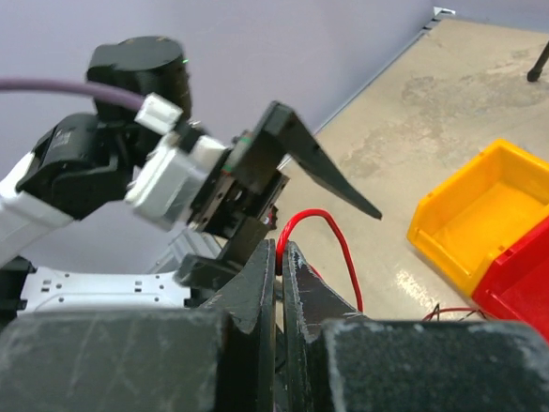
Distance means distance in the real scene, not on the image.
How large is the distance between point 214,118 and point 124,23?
0.728ft

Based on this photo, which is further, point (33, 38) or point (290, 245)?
point (33, 38)

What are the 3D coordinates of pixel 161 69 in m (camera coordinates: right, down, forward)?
(-0.076, -0.092, 0.249)

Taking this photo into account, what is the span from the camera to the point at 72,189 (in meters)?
0.299

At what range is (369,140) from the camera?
711mm

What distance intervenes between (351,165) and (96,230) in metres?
0.505

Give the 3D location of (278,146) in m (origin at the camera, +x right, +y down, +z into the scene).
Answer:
(0.003, -0.043, 0.272)

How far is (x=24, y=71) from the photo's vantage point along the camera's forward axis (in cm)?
54.2

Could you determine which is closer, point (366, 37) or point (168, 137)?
point (168, 137)

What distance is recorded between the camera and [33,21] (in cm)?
51.8

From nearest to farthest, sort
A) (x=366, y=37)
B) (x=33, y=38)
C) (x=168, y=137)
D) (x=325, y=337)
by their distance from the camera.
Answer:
1. (x=325, y=337)
2. (x=168, y=137)
3. (x=33, y=38)
4. (x=366, y=37)

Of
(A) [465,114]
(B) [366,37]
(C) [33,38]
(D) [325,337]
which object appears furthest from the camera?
(B) [366,37]

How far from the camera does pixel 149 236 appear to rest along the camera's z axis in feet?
2.562

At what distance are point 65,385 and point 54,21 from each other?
0.645m

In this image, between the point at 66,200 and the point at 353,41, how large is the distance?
698mm

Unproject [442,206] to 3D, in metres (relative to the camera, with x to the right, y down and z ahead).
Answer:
(0.234, 0.001, 0.506)

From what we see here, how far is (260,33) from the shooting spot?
0.689 m

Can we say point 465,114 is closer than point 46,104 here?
No

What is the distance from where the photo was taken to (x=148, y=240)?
785 millimetres

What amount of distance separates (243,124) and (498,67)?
49.4 centimetres

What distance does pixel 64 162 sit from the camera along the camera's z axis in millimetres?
286

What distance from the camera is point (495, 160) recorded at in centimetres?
49.3

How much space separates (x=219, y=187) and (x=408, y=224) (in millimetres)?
407
